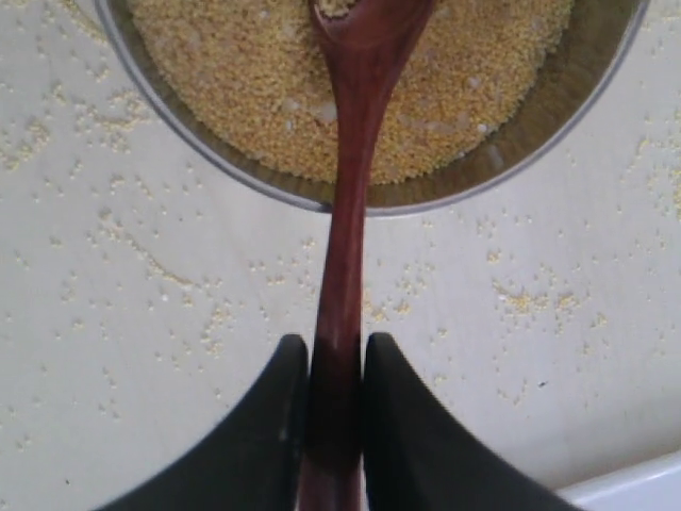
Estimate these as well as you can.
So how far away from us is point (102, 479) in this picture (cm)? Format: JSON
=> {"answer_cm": 21.0}
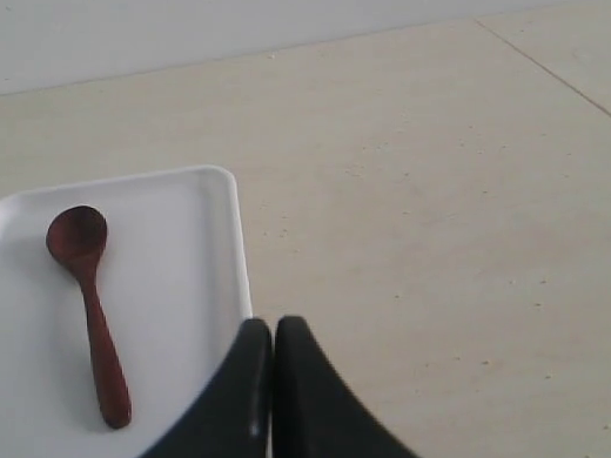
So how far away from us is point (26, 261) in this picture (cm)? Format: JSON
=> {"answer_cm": 40.5}
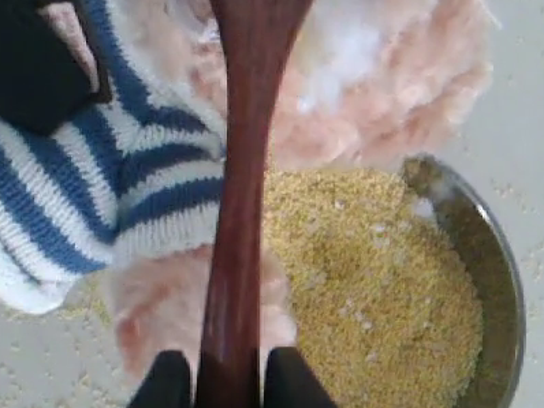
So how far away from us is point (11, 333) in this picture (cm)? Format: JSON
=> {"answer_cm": 29.2}
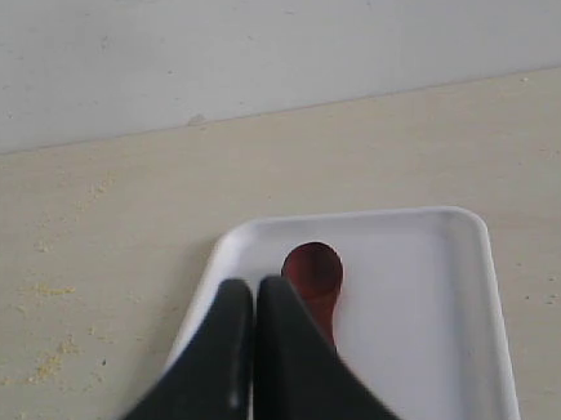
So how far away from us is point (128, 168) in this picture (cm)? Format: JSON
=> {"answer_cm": 65.3}
